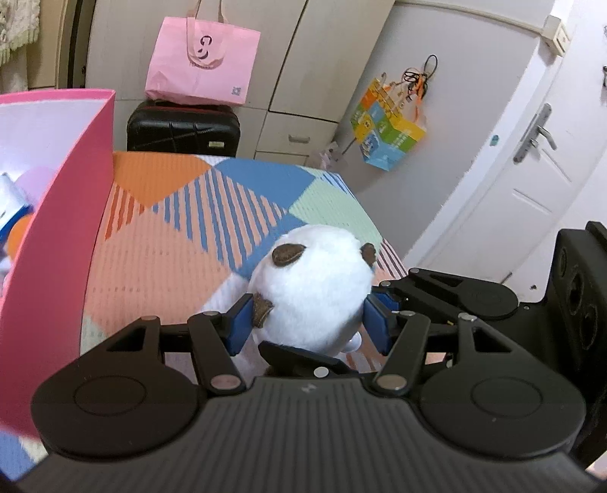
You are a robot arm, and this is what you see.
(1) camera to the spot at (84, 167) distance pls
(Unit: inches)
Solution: 6.0
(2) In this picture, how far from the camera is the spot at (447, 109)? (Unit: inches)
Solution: 27.3
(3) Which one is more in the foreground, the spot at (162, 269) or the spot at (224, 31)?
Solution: spot at (162, 269)
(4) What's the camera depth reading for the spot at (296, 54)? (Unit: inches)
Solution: 34.3
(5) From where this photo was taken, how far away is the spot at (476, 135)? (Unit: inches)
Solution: 24.4
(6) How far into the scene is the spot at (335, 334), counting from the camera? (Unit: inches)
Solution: 5.1
